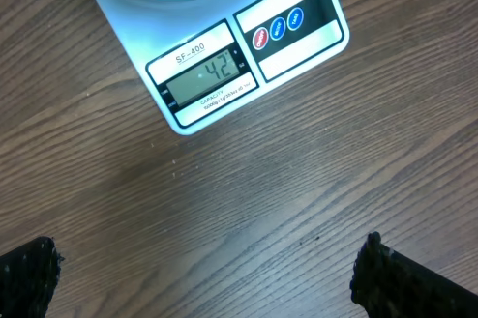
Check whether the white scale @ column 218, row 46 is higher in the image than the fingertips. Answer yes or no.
Yes.

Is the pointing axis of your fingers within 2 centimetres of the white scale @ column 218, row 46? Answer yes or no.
No.

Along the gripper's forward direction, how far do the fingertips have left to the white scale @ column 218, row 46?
Along the tool axis, the white scale @ column 218, row 46 sits beyond the tool tip by 6.5 inches.

